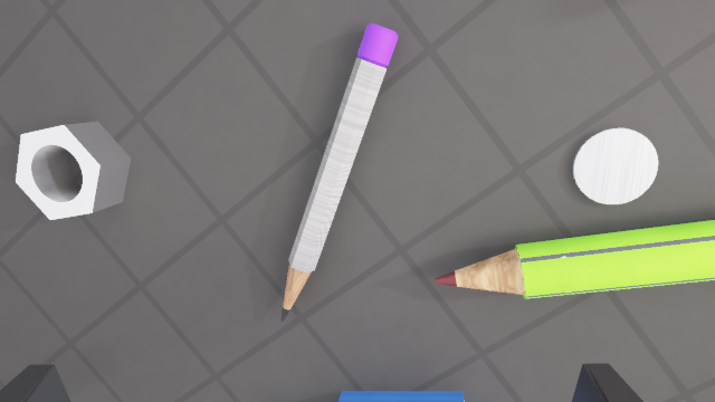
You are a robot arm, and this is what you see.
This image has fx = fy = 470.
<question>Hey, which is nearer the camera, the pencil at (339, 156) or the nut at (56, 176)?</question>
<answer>The pencil.</answer>
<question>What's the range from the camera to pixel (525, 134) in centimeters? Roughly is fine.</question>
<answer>15 cm.</answer>
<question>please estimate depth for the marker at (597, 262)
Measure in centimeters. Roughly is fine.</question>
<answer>14 cm.</answer>
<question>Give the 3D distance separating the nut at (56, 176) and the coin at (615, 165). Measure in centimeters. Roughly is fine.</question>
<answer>20 cm.</answer>
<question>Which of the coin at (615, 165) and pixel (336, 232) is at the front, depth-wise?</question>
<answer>The coin at (615, 165).</answer>
